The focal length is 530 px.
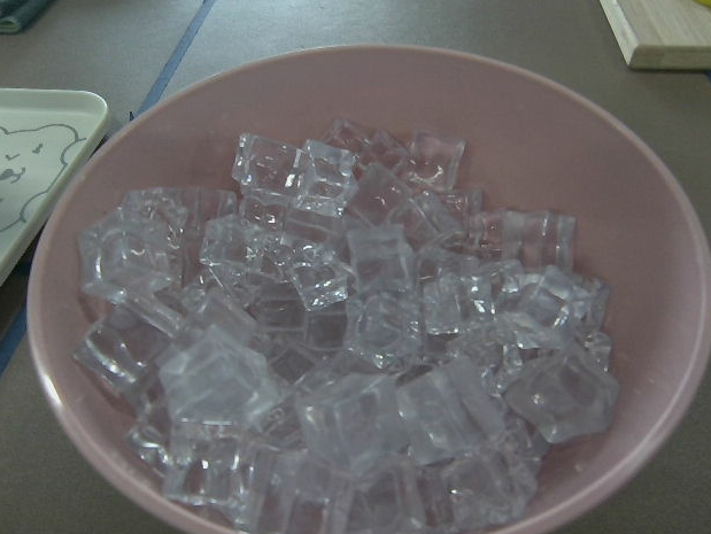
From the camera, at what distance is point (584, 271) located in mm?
206

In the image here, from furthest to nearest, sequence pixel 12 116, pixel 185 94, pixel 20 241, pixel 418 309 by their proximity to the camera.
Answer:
1. pixel 12 116
2. pixel 20 241
3. pixel 185 94
4. pixel 418 309

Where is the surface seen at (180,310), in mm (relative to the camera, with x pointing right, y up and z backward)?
(-60, -15, -184)

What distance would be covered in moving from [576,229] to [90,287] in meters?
0.178

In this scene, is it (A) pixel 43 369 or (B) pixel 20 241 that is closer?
(A) pixel 43 369

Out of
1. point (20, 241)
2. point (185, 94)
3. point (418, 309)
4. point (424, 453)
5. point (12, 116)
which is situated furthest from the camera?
point (12, 116)

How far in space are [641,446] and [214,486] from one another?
109 mm

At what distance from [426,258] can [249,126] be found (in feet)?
0.323

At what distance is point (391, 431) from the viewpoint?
0.168m

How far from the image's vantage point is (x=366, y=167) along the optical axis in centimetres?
22.8

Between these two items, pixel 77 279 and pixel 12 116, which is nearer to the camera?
pixel 77 279

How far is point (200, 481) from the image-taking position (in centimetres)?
14.7

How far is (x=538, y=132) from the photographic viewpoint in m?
0.215

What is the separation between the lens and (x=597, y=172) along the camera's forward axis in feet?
0.654

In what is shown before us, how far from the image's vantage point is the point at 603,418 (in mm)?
162

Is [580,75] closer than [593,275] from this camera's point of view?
No

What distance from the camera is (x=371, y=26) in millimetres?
438

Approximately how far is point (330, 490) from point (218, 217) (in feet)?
0.371

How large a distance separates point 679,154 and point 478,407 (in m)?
0.250

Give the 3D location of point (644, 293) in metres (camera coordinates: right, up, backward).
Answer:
(0.096, -0.009, -0.177)

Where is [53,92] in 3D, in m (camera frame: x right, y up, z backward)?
(-0.211, 0.122, -0.371)

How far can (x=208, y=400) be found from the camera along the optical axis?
16.1 cm

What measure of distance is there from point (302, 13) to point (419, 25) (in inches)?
4.00
